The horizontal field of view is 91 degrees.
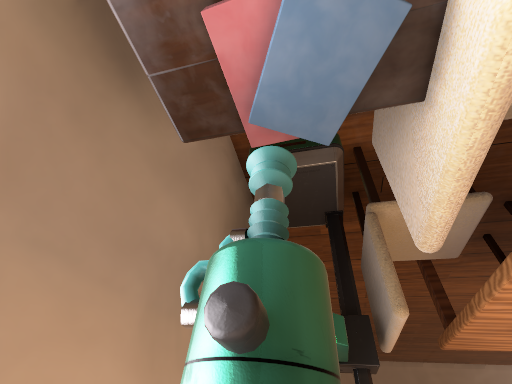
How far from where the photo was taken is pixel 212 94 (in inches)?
17.06

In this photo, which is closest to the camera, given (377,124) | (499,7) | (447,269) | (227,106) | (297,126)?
(499,7)

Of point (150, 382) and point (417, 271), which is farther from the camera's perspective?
point (417, 271)

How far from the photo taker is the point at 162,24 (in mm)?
364

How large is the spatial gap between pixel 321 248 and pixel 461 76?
1962 millimetres

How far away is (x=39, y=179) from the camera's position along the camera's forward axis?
0.402 metres

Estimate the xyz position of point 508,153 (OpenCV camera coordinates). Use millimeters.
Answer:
(1358, -207, 1355)

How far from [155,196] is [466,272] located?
274.4 centimetres

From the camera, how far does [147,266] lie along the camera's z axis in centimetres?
62.5

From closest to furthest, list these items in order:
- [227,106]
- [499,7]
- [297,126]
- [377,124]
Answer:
[499,7]
[297,126]
[227,106]
[377,124]

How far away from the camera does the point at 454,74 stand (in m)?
0.326

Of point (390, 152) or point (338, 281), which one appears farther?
point (338, 281)

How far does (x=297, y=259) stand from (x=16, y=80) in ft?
1.735

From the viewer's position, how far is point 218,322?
48mm

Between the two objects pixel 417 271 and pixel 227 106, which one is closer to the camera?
pixel 227 106

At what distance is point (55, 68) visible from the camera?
0.450 metres

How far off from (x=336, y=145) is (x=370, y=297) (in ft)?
2.356

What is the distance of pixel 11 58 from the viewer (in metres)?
0.383

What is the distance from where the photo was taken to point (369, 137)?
1.350 meters

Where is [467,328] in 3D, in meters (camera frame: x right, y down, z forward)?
(0.976, 0.630, 1.162)

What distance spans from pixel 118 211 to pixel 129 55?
40.9 centimetres

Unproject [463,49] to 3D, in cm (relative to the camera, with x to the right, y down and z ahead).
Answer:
(24.9, -17.1, 30.2)

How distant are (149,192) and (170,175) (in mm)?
121
